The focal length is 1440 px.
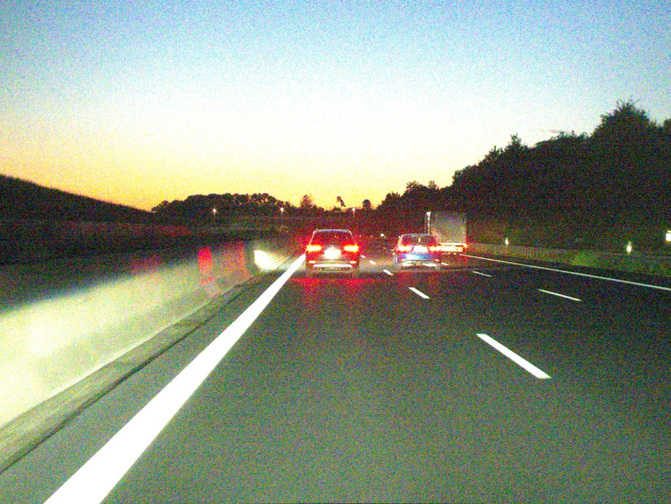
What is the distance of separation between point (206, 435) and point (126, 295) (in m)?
7.75

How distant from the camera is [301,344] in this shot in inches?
747

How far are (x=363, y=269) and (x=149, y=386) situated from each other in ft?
101

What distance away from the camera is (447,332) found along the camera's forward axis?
21528mm

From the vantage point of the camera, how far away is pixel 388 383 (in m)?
14.5

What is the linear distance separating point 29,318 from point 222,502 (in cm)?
489

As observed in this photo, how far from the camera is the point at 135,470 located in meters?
9.20

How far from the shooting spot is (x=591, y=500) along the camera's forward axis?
8330 millimetres

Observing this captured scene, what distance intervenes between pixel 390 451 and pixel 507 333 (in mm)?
11730

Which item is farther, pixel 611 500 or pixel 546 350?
pixel 546 350

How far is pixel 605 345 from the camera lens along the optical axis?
19.5 m

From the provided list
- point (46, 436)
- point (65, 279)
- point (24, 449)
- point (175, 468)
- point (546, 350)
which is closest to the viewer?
point (175, 468)

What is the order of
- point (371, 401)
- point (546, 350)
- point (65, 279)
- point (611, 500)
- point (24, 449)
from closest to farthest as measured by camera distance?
point (611, 500)
point (24, 449)
point (371, 401)
point (65, 279)
point (546, 350)

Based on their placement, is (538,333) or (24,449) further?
(538,333)

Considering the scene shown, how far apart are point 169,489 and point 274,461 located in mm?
1228

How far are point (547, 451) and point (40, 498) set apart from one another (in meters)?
3.78

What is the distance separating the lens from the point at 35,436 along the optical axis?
429 inches

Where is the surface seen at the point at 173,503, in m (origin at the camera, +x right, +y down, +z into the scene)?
(-0.92, 1.41, 8.14)

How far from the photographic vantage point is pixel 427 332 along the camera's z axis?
2151 centimetres

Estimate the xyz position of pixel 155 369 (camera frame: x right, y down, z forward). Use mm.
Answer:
(-1945, 1260, 15541)

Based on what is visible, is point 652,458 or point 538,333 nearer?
point 652,458

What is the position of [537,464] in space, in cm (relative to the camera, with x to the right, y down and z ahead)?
(134, 140, 954)

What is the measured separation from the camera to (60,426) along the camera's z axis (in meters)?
11.4
